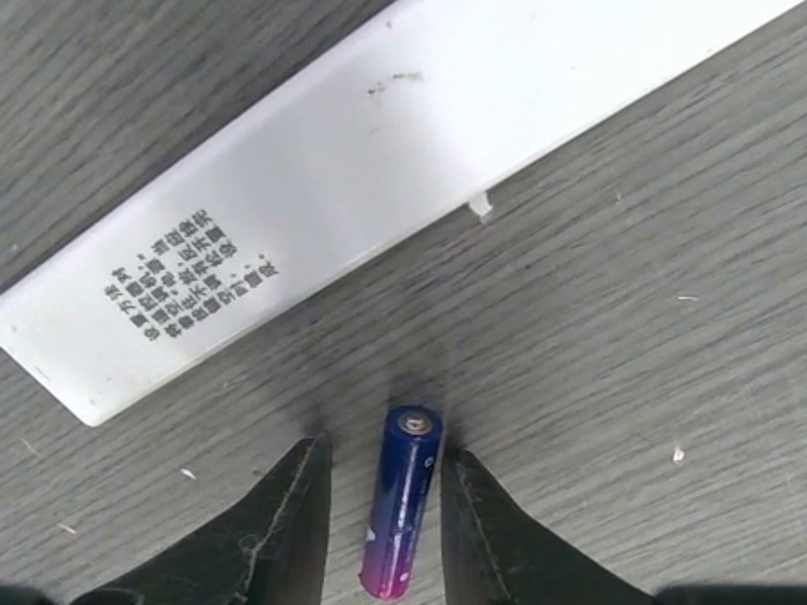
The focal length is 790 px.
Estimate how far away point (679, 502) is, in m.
0.152
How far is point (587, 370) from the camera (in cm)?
13.6
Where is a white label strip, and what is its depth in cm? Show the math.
Position in the image: (550, 26)
Edges: (371, 21), (476, 195)
Apparent size = √((476 - 371)² + (195 - 21)²) = 203 px
Real size ≈ 2.8 cm
Distance from the camera = focal length · real size / apparent size = 790 · 2.8 / 203 = 10.9 cm
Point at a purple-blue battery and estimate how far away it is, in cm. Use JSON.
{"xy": [413, 424], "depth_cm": 14.2}
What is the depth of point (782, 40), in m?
0.104
